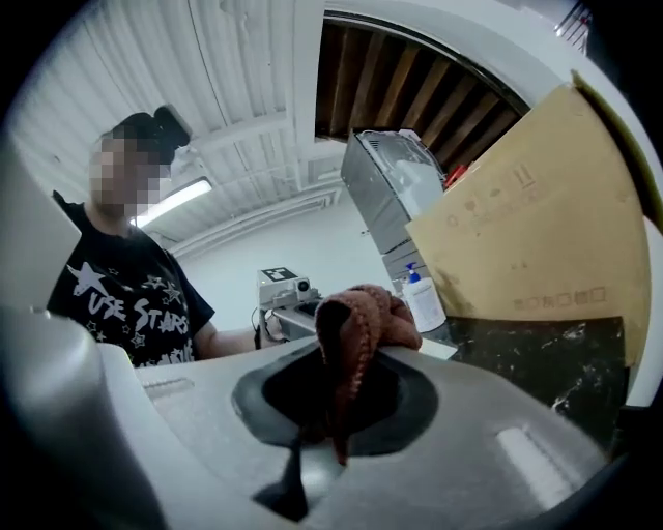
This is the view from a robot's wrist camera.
Operator: How far off is the cloth at [363, 321] from whoever took this picture (meters)? Number only.
Robot: 0.08
Operator: Pixel [474, 206] or pixel [408, 187], farther from camera?
Robot: pixel [408, 187]
Operator: What depth does the camera see pixel [312, 170] at (meters)? Number only.
Robot: 2.06
Operator: In terms of depth, which comes first from the camera: pixel [262, 166] or pixel [210, 298]?
Robot: pixel [262, 166]
